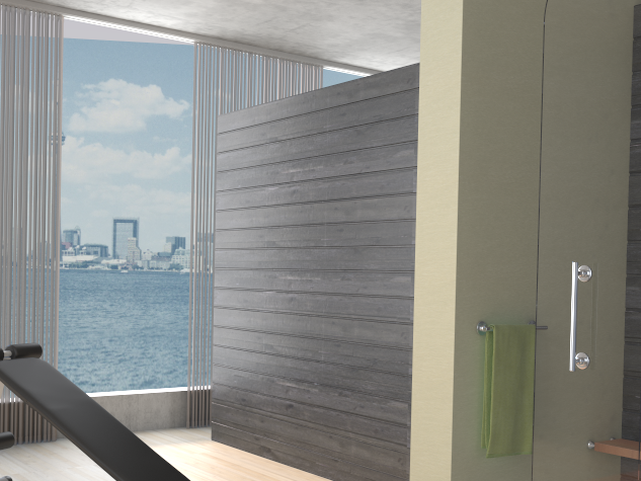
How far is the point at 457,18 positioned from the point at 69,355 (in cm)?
3343

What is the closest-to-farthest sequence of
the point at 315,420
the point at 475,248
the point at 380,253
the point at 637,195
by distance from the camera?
1. the point at 637,195
2. the point at 475,248
3. the point at 380,253
4. the point at 315,420

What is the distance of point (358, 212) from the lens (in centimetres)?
470

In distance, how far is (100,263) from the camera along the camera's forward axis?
34620 millimetres

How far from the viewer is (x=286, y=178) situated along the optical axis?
5.29 m

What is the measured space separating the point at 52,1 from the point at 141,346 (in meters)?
29.9

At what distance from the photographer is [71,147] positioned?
114 feet

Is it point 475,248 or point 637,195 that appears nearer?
point 637,195

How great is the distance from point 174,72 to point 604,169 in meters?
33.9

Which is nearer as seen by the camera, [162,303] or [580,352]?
[580,352]

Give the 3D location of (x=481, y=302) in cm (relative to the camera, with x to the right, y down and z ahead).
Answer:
(52, 20, 288)

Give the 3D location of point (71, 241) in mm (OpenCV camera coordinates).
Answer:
(-9423, 61, 34550)

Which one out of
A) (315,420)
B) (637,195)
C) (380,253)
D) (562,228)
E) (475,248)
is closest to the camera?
(637,195)

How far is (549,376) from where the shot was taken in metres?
2.52

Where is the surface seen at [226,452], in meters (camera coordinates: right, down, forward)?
(-0.58, 1.31, 5.53)

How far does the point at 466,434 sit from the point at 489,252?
23.4 inches

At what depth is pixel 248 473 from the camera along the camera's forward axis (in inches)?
195

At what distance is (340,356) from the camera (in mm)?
4778

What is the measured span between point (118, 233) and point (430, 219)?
3277 centimetres

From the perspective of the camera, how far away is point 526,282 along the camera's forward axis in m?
3.00

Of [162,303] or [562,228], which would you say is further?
[162,303]

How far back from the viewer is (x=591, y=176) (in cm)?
244

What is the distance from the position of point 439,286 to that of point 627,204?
0.73 meters
